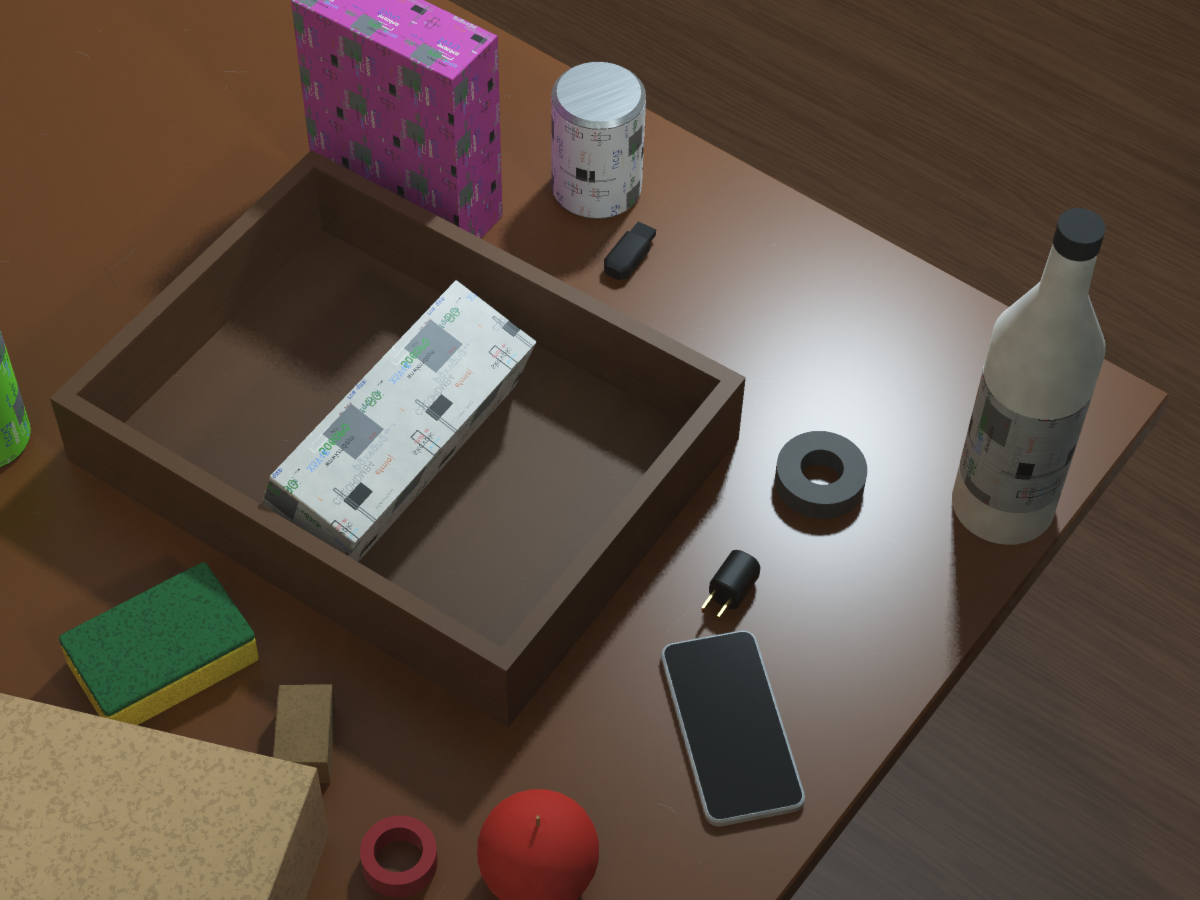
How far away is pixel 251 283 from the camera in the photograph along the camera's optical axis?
1.72 metres

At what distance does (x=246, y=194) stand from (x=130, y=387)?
0.778 feet

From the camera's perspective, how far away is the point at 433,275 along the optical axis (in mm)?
1725

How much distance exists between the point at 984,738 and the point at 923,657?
96.6cm

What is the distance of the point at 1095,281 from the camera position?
2885 millimetres

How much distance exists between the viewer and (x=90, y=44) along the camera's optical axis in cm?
190.2

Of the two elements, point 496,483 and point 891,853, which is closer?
point 496,483

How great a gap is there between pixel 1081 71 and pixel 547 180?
1525mm

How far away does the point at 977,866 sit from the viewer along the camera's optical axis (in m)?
2.38

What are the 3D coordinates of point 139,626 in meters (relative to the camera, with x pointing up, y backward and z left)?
(-0.121, -1.512, 0.316)

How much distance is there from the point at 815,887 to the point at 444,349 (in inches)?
39.28

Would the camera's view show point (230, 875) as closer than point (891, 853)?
Yes

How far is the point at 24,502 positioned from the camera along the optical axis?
1614 millimetres

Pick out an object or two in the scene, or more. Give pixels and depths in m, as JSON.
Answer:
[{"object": "box", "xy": [305, 727], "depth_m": 1.473}]

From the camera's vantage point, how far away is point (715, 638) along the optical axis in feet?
5.07

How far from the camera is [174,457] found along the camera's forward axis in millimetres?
1547

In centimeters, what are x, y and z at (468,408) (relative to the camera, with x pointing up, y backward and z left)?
(3.0, -158.2, 9.4)

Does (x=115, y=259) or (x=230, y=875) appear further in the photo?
(x=115, y=259)
